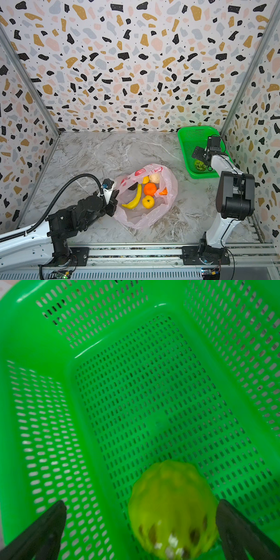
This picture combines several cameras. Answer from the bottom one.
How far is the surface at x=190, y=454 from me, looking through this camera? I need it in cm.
18.2

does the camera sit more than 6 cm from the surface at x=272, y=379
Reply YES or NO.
YES.

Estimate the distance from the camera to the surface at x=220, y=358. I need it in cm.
18.6

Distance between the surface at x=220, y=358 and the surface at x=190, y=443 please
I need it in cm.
10.2

